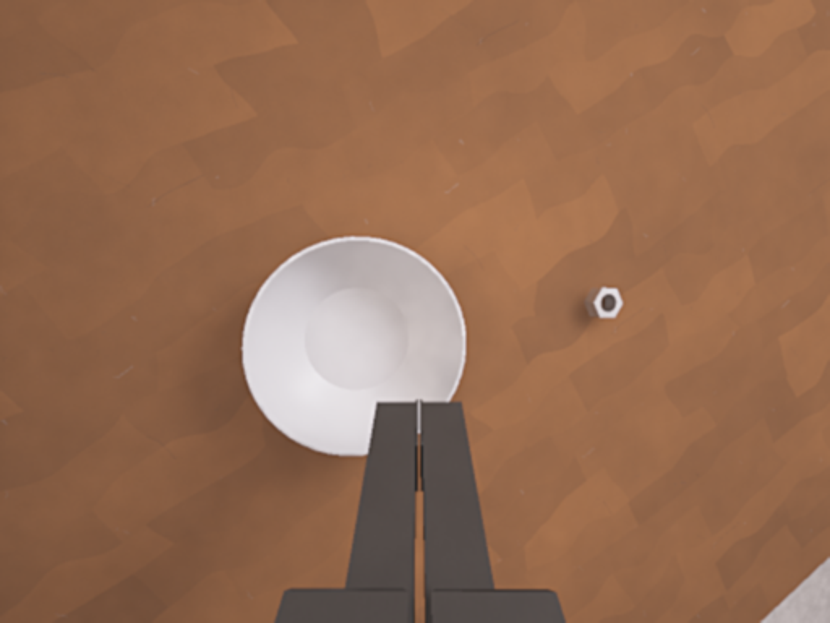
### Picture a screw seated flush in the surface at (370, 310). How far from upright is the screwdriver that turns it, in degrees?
0°

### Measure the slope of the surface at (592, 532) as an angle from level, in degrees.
0°

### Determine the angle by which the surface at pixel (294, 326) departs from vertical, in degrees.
55°

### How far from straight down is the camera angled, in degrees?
13°

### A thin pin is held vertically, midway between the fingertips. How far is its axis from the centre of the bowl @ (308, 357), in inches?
1.1 inches

